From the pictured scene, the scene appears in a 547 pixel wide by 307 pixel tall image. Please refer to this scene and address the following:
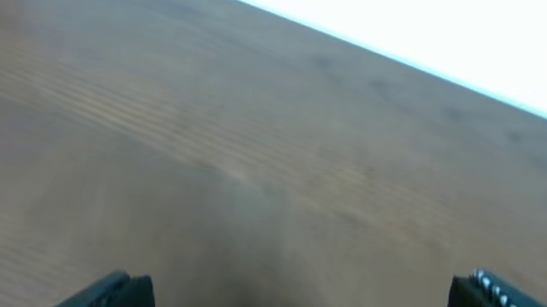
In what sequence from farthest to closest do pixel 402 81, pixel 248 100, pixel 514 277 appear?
pixel 402 81, pixel 248 100, pixel 514 277

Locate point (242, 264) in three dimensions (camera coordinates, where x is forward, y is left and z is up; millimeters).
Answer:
(307, 22, -83)

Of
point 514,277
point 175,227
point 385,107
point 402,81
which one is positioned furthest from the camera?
point 402,81

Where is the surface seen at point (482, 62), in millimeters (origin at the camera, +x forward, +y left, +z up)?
(588, -312, 137)

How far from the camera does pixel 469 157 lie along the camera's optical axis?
0.477 metres

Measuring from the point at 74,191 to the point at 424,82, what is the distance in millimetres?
472

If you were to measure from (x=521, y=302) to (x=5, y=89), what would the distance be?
0.421 meters

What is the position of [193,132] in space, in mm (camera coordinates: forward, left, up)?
(394, 75, 20)

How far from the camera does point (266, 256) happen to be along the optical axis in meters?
0.317

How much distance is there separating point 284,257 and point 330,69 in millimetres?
300

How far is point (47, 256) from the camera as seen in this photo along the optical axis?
279 mm

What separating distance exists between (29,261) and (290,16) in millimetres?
473

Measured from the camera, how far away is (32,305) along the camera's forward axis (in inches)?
10.07

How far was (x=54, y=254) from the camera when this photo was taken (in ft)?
0.920

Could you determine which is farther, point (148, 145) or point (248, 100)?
point (248, 100)

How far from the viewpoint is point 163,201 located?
12.99 inches

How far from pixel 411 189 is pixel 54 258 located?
0.316m

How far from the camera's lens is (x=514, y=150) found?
516 mm

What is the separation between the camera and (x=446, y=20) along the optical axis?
0.561 metres

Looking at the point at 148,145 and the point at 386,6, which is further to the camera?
the point at 386,6

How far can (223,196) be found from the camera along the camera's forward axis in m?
0.348

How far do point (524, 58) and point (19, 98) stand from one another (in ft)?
2.060

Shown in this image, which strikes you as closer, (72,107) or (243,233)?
(243,233)
